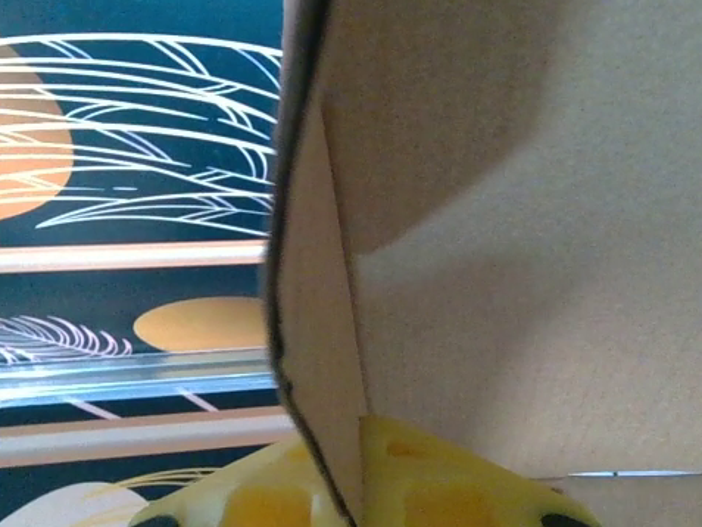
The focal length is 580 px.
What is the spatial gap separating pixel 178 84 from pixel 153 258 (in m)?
0.210

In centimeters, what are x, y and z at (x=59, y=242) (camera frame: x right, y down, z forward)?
(-23.4, -1.7, 46.2)

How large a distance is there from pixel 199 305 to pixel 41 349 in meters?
0.202

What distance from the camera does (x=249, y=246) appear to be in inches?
19.93

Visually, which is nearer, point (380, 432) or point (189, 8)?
point (380, 432)

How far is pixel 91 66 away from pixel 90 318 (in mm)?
349

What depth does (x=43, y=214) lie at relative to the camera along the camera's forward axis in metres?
0.425

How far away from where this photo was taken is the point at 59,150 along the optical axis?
1.207 feet

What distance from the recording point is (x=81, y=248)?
473mm

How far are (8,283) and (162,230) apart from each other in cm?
16.3

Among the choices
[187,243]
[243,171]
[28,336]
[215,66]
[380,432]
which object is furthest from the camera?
[28,336]

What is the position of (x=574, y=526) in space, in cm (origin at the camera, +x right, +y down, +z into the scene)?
(2.3, 2.7, 6.2)

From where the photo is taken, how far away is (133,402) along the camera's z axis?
703 mm

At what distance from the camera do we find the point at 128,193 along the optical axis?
16.42 inches

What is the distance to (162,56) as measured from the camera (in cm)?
31.2

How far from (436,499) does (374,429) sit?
17mm

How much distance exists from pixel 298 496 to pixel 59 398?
0.716 meters

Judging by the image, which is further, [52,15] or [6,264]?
[6,264]

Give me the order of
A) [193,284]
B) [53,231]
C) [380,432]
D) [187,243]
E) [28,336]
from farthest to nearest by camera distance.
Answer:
[28,336] > [193,284] > [187,243] > [53,231] > [380,432]

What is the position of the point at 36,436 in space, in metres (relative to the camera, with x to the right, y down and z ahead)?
(-0.364, 0.200, 0.670)

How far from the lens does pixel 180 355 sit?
707 mm

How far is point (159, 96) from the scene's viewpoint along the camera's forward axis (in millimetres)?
339

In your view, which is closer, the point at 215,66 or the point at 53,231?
the point at 215,66
